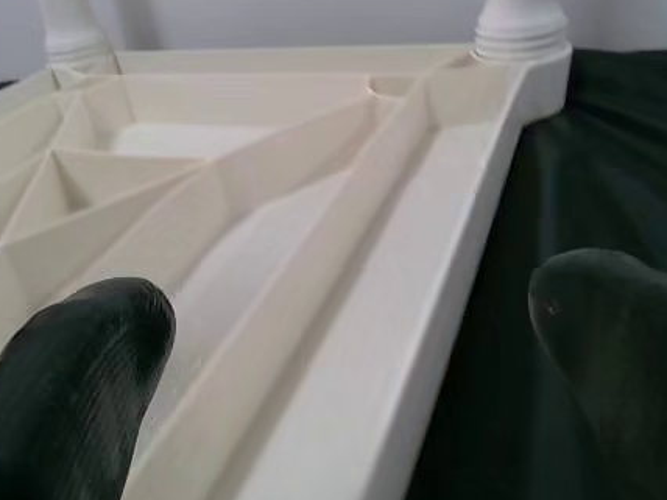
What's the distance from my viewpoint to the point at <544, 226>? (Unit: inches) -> 12
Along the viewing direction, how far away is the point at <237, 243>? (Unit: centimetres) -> 31
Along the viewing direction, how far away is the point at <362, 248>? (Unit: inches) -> 11
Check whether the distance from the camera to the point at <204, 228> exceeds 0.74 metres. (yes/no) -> No
